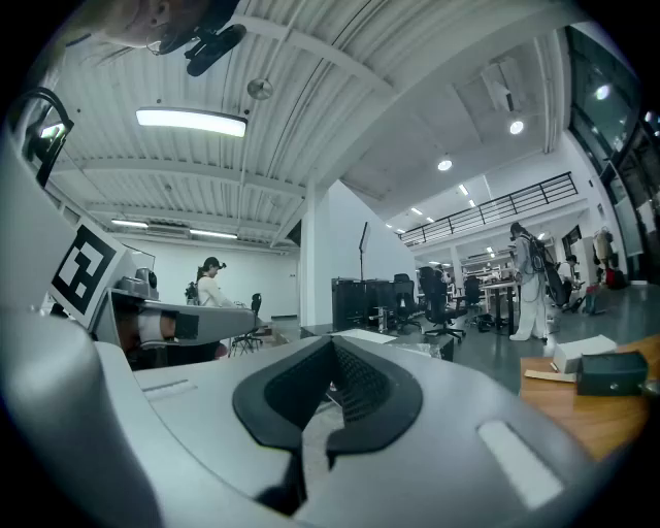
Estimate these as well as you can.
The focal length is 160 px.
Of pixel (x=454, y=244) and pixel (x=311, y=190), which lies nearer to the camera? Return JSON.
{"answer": "pixel (x=311, y=190)"}
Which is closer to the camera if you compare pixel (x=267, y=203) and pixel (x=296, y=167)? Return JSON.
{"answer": "pixel (x=296, y=167)"}
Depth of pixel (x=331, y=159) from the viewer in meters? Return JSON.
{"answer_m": 1.71}
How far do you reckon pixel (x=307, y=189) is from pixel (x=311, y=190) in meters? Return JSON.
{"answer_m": 0.17}
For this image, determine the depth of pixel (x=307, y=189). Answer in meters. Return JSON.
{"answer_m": 2.22}
